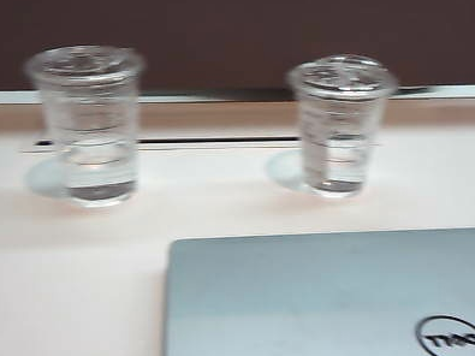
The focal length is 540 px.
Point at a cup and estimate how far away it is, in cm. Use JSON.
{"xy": [87, 83], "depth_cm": 42.8}
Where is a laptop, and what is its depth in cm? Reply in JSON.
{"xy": [469, 332], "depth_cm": 31.9}
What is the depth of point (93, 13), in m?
0.675
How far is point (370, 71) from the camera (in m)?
0.481
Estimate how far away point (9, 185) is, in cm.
52.2
